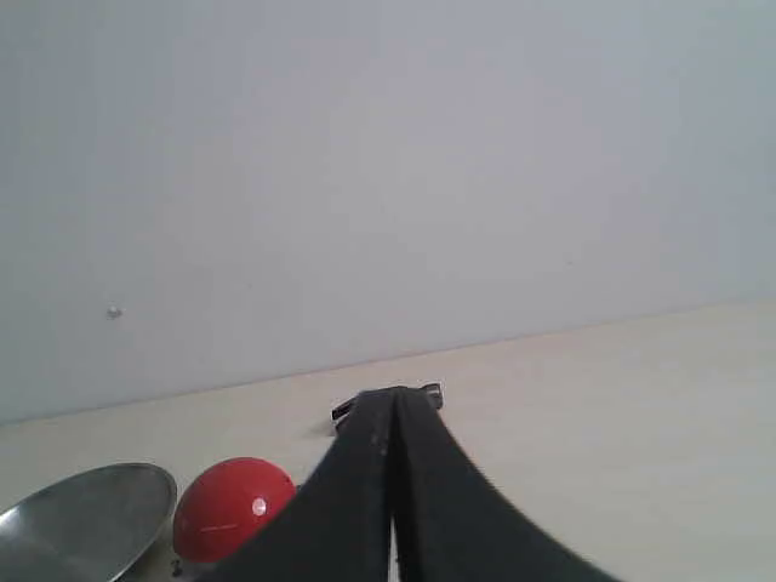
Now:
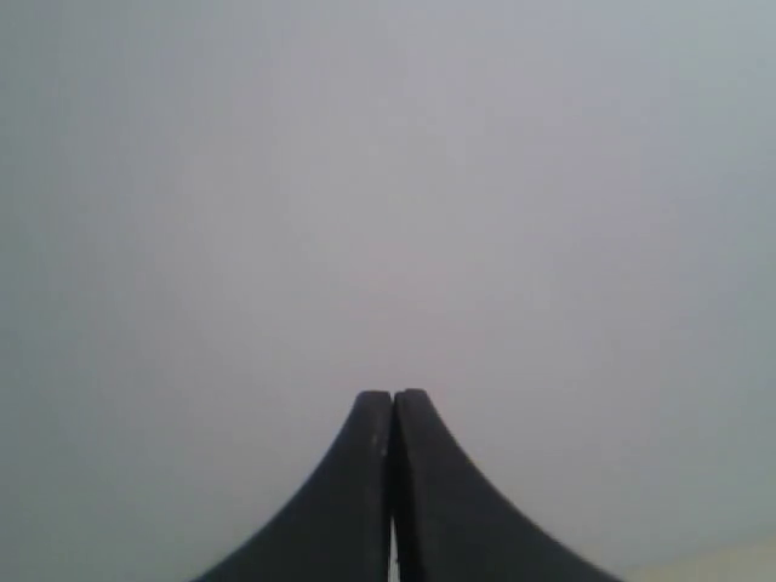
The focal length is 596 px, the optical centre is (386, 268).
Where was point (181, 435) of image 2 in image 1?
[113, 128]
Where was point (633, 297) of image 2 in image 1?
[600, 51]
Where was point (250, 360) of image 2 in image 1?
[191, 55]
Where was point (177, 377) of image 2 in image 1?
[111, 61]
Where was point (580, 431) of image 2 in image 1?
[515, 185]
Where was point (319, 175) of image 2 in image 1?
out of view
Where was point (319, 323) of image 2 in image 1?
[269, 23]
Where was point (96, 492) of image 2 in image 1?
[21, 175]
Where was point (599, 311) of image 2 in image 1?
[563, 60]
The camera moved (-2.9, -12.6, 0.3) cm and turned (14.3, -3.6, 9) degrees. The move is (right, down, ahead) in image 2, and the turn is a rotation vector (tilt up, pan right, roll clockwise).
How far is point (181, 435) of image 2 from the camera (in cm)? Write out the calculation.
In image 1: (113, 128)
Lens distortion: small
Corrected for the turn = (113, 128) rotated by (-14.3, 3.6, -9) degrees = (155, 320)
Parallax in y = 320 - 435 = -115 px
Pixels from centre = 320 - 268 = 52 px
Depth = (focal length * move down - pixels from centre * move ahead) / parallax = (596 * (-12.6) - 52 * 0.3) / (-115) = (-7509.6 - 15.6) / (-115) = -7525.2 / (-115) = 65.4 cm
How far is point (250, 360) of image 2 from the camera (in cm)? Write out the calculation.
In image 1: (191, 55)
Lens distortion: small
Corrected for the turn = (191, 55) rotated by (-14.3, 3.6, -9) degrees = (222, 241)
Parallax in y = 241 - 360 = -119 px
Pixels from centre = 241 - 268 = -27 px
Depth = (focal length * move down - pixels from centre * move ahead) / parallax = (596 * (-12.6) - (-27) * 0.3) / (-119) = (-7509.6 - (-8.1)) / (-119) = -7501.5 / (-119) = 63.0 cm
